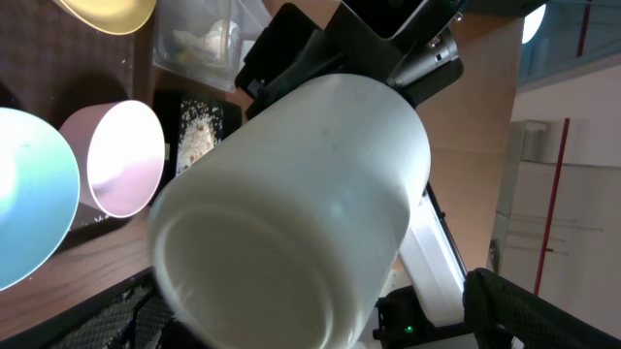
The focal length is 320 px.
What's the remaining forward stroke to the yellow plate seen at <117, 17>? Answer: 30.0 centimeters
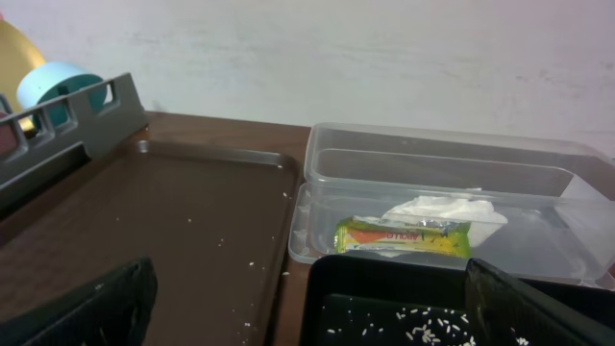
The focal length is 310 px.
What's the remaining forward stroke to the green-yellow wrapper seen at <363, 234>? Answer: 18.4 centimeters
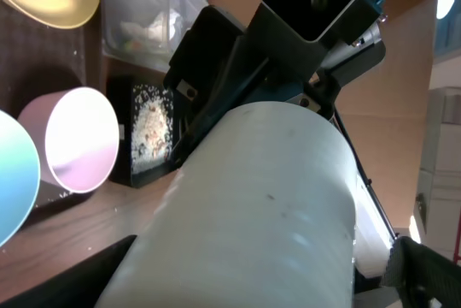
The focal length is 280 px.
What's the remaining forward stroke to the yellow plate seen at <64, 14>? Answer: 28.8 centimeters
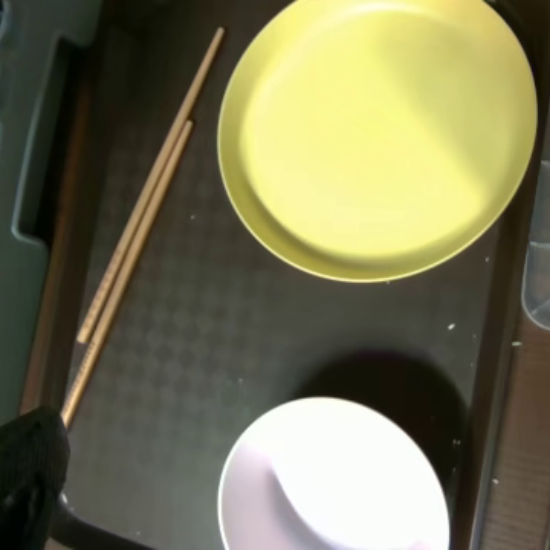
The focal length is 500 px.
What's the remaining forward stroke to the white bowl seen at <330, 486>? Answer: 14.2 centimeters
